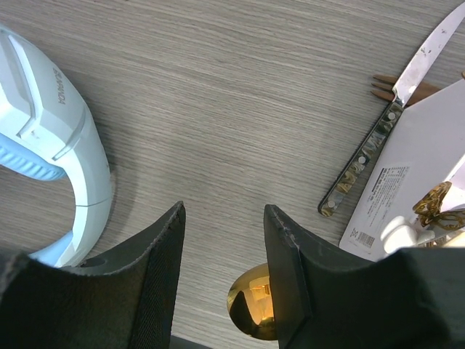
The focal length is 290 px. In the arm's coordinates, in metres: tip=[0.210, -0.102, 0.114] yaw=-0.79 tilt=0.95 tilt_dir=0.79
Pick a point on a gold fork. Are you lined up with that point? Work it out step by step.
Gold fork: at (425, 89)
Going straight down, the gripper lands at: (229, 205)
Offset right in the picture ~ 0.172 m
Offset up in the picture ~ 0.100 m
Picture right, in the arm's axes = (cos(yaw), sin(yaw)) = (cos(-0.79), sin(-0.79)) = (0.704, -0.710)
Picture up, in the arm's axes = (-sin(yaw), cos(yaw)) = (0.710, 0.704)
Move = offset right * picture right + offset up * picture up = 0.172 * (0.704, -0.710) + 0.100 * (0.710, 0.704) = (0.192, -0.052) m
New position = tip + move = (0.210, -0.102) + (0.192, -0.052) = (0.402, -0.154) m
Length of the move = sqrt(0.192**2 + (-0.052)**2) = 0.199 m
Lined up (within 0.02 m)? 0.199 >= 0.02, so no
